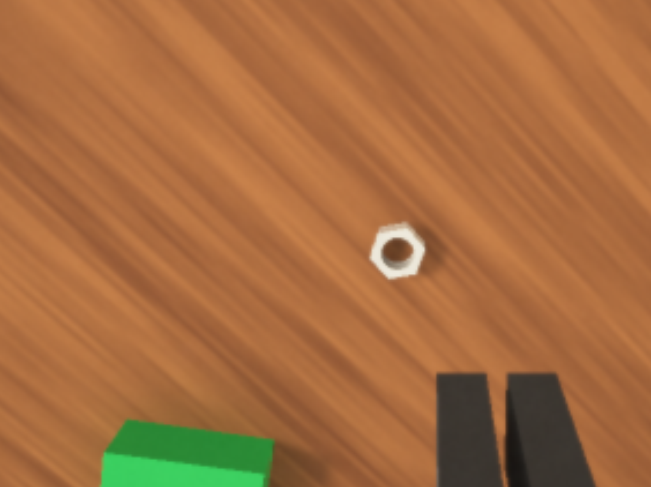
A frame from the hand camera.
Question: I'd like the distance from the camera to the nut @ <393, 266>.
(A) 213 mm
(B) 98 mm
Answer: A

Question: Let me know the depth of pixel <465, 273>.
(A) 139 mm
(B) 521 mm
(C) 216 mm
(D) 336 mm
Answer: C

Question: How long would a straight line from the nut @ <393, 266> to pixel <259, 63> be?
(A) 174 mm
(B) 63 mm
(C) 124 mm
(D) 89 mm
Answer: B

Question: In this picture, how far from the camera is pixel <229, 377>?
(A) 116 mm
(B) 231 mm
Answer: B

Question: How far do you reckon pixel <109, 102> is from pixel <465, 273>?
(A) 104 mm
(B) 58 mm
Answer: A

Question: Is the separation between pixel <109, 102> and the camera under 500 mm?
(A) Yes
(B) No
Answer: A

